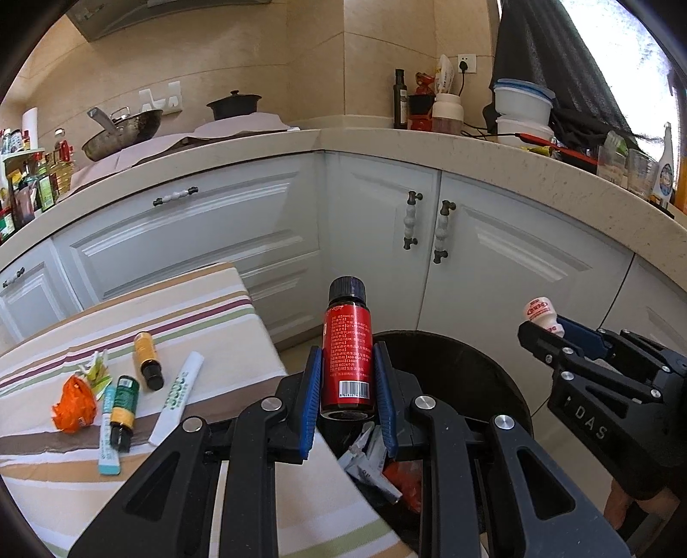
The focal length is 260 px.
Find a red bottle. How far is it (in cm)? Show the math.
Pixel: (346, 356)
Edge pixels: (322, 347), (372, 348)
Apparent size = sqrt((372 - 322)^2 + (348 - 347)^2) = 50 px
Physical size ≈ 2.2 cm
Distance = focal length * physical size / apparent size = 260 * 2.2 / 50 = 11.4 cm
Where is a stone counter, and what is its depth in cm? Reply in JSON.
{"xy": [472, 150], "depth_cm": 31.2}
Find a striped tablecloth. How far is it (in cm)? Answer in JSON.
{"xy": [180, 309], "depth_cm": 28.4}
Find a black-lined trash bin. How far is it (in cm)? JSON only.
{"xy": [472, 369], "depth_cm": 31.9}
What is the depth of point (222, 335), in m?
0.249
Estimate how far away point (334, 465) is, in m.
0.146
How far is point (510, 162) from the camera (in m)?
0.270
